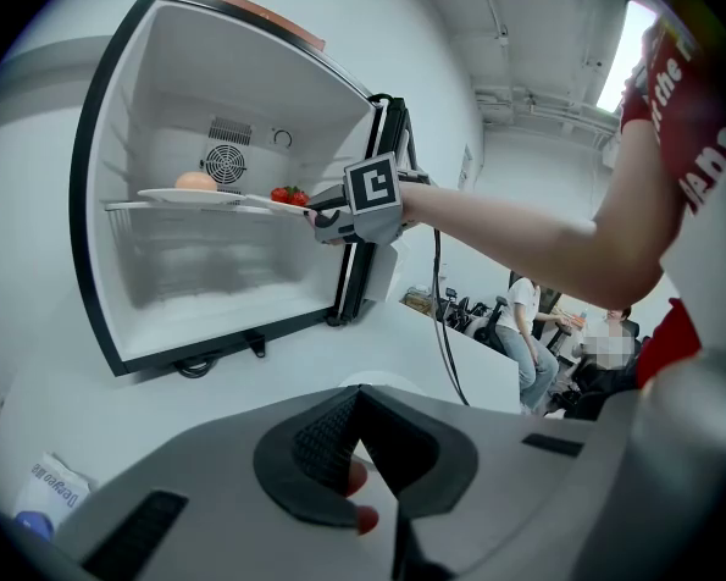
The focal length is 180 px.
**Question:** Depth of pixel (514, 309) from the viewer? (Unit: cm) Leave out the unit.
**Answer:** 129.6

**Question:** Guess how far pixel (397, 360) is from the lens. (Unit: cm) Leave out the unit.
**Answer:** 35.6

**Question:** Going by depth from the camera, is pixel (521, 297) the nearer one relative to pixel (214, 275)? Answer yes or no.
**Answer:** No.

